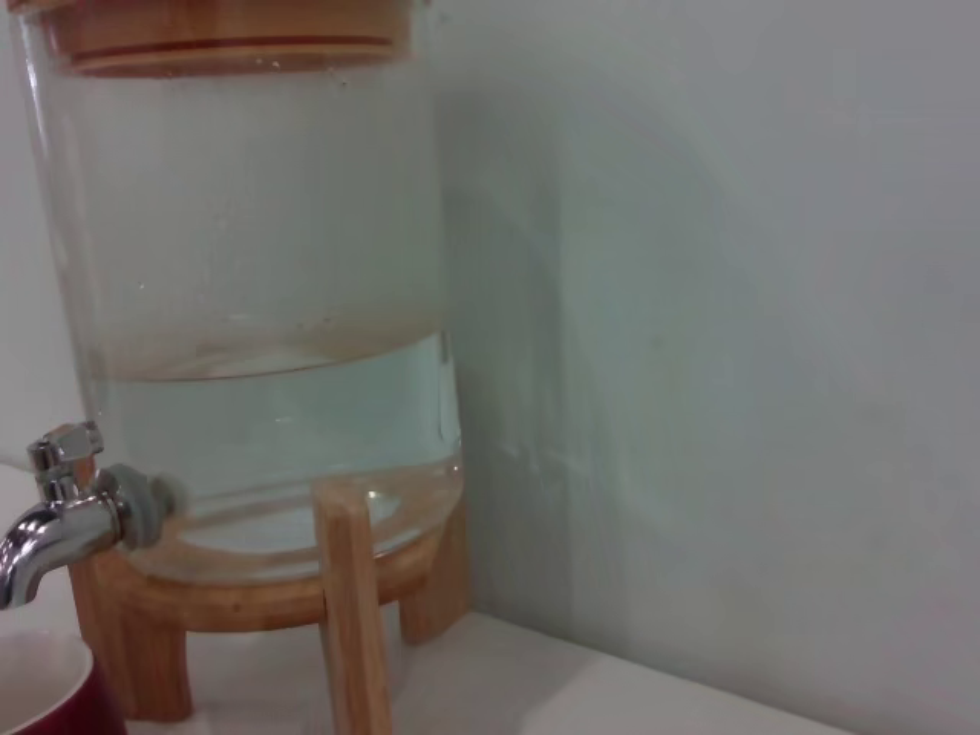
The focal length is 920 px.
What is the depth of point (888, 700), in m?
0.411
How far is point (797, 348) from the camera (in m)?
0.390
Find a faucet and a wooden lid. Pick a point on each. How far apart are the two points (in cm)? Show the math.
Faucet: pixel (86, 512), depth ≈ 33.6 cm
Wooden lid: pixel (100, 37), depth ≈ 30.6 cm
Offset in the image plane ≈ 16.1 cm
Depth offset = 33.6 - 30.6 = 3.0 cm
Distance = √(offset in the image plane² + depth offset²) = √(16.1² + 3.0²) = 16.4 cm
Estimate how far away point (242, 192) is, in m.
0.330
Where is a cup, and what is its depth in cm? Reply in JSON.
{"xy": [55, 692], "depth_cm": 33.8}
